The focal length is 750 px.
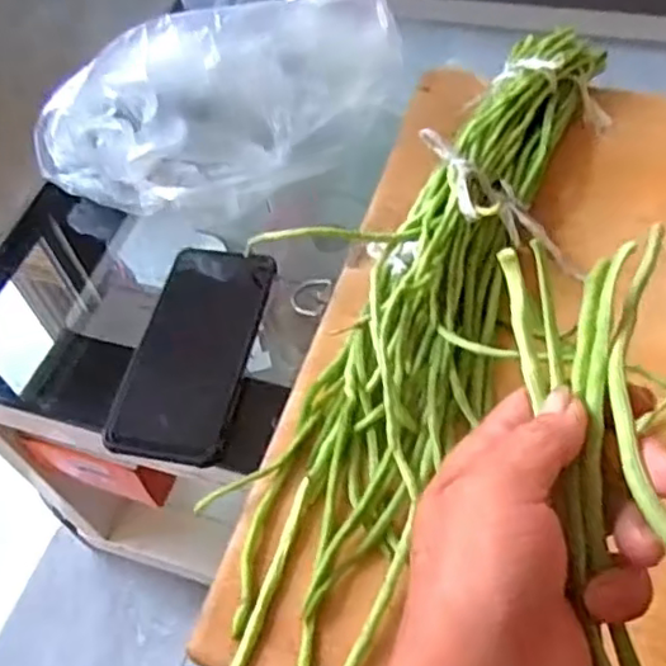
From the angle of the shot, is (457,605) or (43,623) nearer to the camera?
(457,605)

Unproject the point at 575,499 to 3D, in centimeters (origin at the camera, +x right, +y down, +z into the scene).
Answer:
(9.6, 6.6, 30.1)

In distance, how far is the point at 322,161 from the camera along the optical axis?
618mm

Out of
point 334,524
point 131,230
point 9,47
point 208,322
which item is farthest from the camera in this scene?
point 9,47

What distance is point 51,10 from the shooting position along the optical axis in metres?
1.56

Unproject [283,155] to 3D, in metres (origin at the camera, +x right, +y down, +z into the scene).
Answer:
(-0.039, -0.140, 0.585)

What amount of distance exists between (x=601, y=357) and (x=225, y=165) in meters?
0.37

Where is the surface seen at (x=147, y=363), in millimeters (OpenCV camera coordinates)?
(-180, 30, 719)

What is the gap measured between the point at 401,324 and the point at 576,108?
254mm

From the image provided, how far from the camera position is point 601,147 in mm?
564

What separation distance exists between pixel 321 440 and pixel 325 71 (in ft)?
0.98

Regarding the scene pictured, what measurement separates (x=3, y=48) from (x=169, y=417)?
114.9cm

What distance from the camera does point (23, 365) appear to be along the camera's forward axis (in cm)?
176.6

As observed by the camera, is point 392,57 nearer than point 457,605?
No

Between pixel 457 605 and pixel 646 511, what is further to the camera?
pixel 646 511

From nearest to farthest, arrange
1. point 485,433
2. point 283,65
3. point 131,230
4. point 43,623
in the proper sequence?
1. point 485,433
2. point 283,65
3. point 131,230
4. point 43,623

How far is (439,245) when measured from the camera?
47.3 centimetres

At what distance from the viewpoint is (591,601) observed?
0.29m

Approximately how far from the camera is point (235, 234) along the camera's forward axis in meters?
0.81

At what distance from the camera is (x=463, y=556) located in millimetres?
250

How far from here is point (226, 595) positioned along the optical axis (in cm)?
41.4

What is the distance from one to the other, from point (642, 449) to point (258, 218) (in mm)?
604

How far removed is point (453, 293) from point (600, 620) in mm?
231
